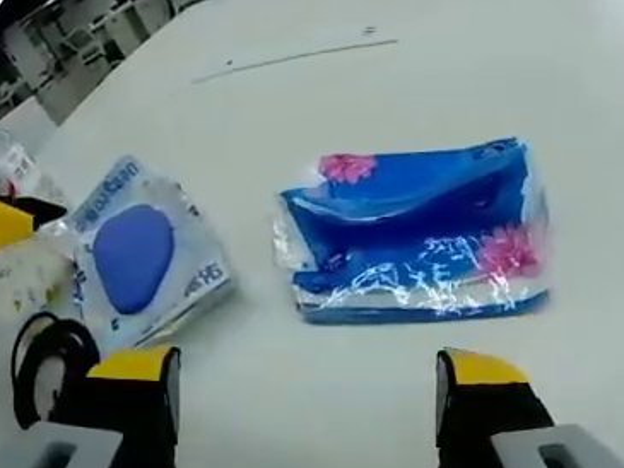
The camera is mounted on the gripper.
greater camera distance (the Deeyeo packet @ (142, 255), the blue tissue pack @ (414, 226)) ... Deeyeo packet
the point at (592, 233) depth (from camera) (centimetres) ... 15.1
the point at (452, 117) z-depth (centimetres) ... 23.8
the Deeyeo packet @ (142, 255) / the blue tissue pack @ (414, 226) distance (centimetres) ... 19.0
the point at (339, 19)/the point at (262, 467) closer to camera ... point at (262, 467)
closer to viewer the point at (570, 147) vs the point at (70, 151) ... point at (570, 147)
viewer distance to the point at (308, 120) (centimetres) ... 29.4
